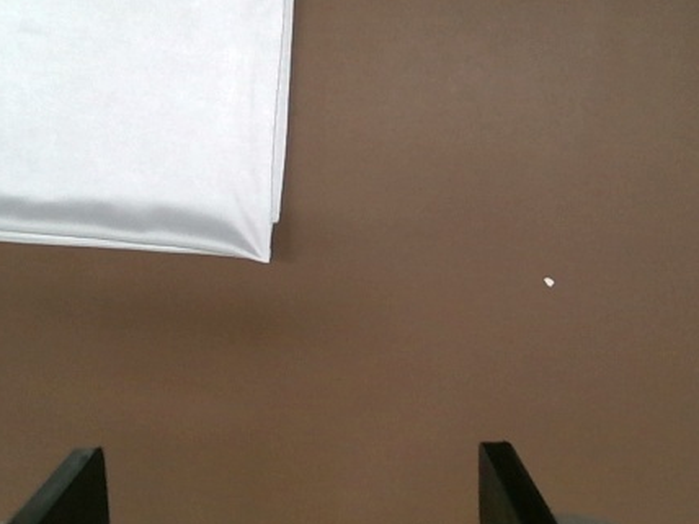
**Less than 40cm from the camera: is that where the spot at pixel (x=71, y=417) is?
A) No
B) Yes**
A) No

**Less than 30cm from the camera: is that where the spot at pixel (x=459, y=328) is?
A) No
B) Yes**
A) No

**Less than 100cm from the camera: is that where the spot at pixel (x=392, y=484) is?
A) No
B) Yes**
B) Yes

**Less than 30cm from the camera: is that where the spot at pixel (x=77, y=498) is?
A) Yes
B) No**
A) Yes

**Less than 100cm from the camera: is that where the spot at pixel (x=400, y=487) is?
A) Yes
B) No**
A) Yes

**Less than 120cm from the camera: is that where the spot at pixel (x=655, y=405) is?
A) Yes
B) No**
A) Yes

